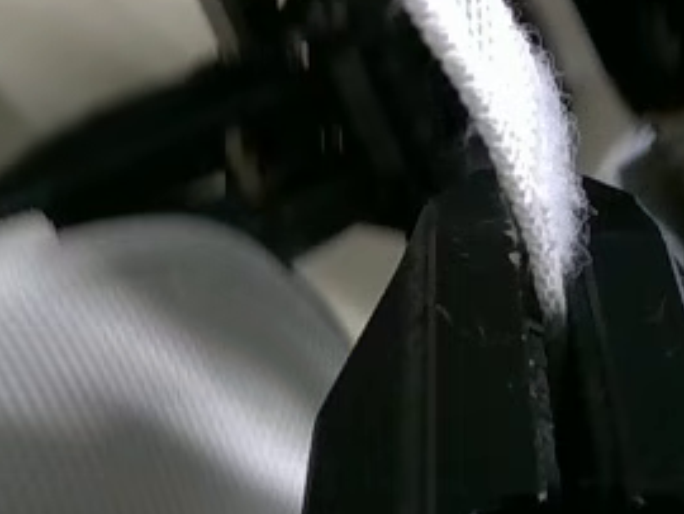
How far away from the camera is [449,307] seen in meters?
0.068

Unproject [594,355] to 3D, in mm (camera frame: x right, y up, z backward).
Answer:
(16, -6, -65)

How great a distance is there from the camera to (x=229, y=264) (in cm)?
12.6

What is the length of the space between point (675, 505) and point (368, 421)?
0.74 inches

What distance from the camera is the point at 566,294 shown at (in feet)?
0.232

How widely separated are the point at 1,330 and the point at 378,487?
50 mm

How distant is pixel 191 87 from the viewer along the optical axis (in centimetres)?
14.3

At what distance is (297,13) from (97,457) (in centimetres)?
8.1

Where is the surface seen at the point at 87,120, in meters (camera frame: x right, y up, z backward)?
(-0.034, 0.019, -0.138)

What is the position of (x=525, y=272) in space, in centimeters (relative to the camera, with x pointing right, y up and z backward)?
(1.3, -0.1, -7.1)

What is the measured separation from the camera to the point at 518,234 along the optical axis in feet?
0.240

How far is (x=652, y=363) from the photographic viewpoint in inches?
2.52

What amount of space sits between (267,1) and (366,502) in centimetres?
12.0

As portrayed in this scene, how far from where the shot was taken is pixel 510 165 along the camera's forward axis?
2.74 inches

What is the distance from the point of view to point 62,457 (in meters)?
0.095

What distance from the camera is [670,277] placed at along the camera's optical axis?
0.070 meters
